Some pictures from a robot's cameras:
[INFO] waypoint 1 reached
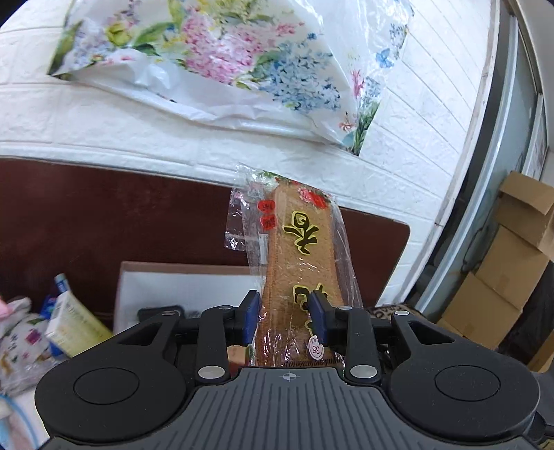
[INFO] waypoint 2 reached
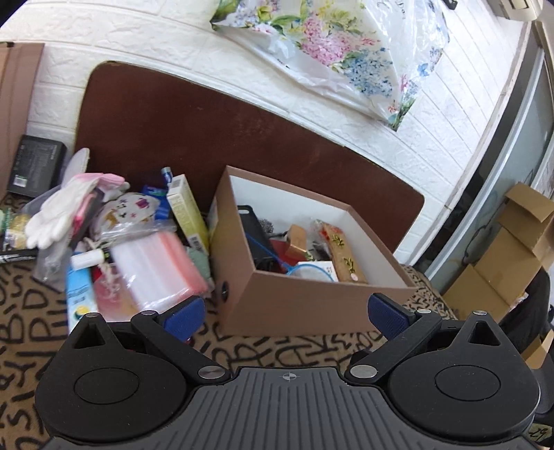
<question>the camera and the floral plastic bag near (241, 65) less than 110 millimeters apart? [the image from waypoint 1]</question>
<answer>no</answer>
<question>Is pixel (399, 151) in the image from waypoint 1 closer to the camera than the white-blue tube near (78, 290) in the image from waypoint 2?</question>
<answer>no</answer>
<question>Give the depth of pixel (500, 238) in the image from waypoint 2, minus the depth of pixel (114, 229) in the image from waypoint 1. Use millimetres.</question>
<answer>732</answer>
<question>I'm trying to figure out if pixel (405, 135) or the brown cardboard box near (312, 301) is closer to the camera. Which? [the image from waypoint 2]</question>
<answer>brown cardboard box near (312, 301)</answer>
